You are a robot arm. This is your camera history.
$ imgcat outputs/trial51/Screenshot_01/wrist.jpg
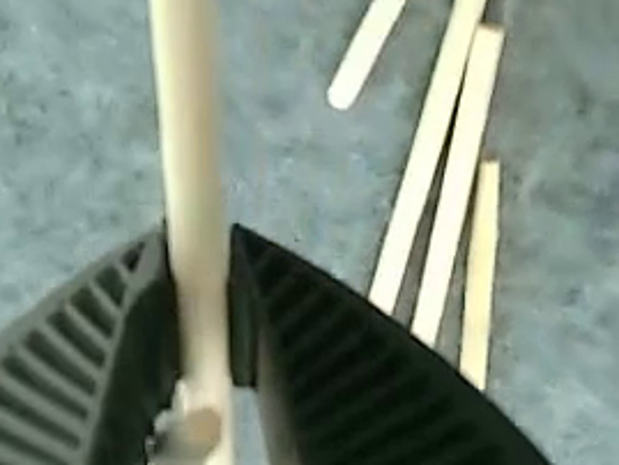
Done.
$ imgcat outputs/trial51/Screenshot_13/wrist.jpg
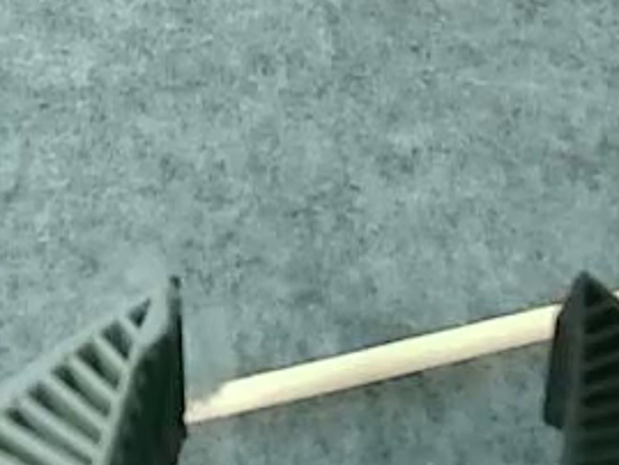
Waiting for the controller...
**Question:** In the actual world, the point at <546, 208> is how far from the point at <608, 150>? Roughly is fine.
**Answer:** 2 cm.

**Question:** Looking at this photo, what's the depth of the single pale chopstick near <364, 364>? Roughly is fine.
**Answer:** 19 cm.

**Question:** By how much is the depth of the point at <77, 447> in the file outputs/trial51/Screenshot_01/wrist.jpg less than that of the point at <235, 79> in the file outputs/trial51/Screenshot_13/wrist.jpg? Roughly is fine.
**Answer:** 11 cm.

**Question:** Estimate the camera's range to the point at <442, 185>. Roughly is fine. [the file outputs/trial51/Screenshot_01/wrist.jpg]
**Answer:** 22 cm.

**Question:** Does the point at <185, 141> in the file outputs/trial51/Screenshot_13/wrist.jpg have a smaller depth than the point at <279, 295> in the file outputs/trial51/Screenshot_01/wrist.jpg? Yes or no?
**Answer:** No.

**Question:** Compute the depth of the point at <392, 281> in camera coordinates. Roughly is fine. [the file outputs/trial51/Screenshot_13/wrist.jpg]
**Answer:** 20 cm.

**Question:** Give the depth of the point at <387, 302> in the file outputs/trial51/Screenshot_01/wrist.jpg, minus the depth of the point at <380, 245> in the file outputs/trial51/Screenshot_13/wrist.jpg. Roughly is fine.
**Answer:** 3 cm.

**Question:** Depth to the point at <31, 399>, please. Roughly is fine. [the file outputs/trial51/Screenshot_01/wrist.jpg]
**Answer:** 10 cm.

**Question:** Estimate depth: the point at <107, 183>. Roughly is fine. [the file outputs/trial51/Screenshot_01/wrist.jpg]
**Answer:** 22 cm.

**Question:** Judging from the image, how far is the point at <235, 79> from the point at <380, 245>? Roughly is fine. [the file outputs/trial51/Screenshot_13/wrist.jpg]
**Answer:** 5 cm.

